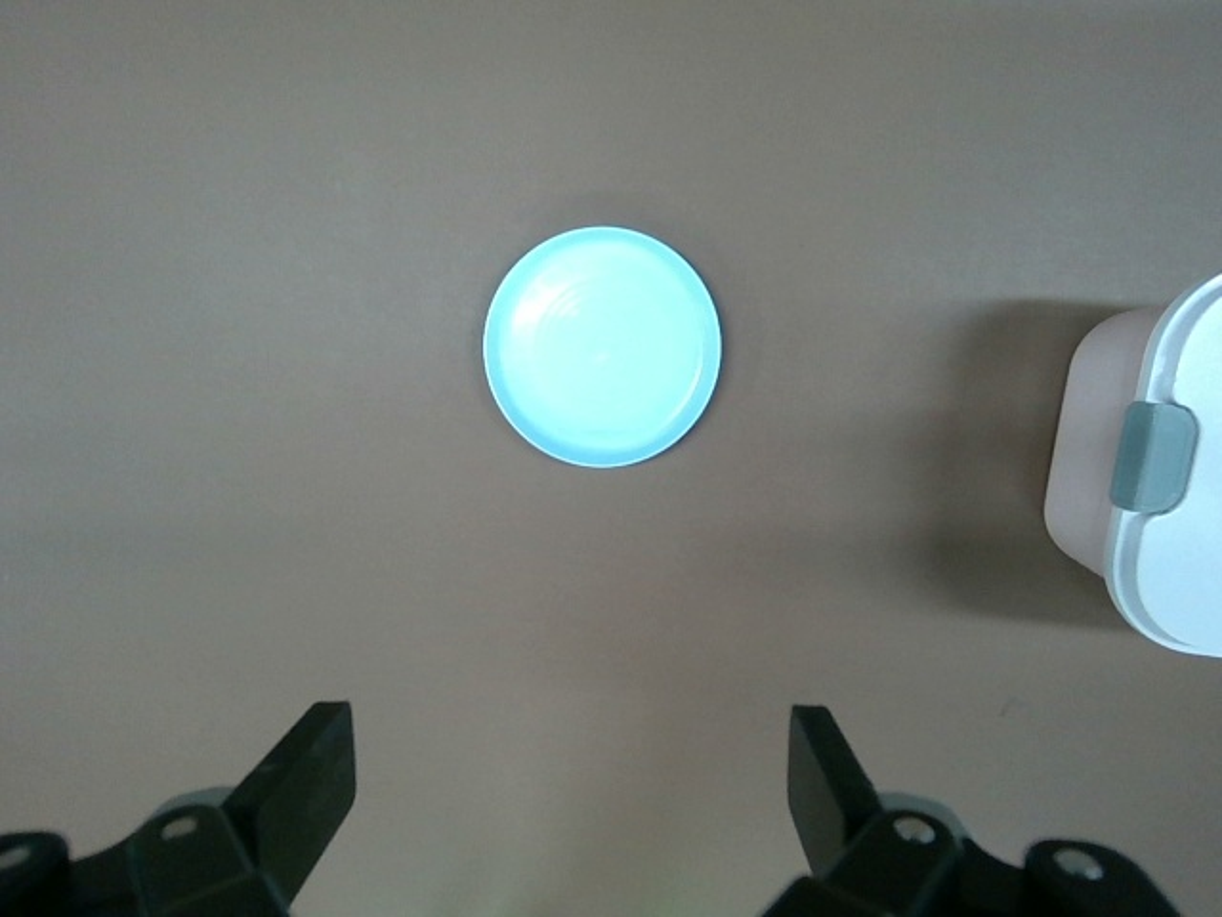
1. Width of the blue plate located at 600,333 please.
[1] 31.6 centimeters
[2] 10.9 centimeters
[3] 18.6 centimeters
3
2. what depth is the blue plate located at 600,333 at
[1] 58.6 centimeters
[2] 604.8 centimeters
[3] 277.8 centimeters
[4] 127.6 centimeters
1
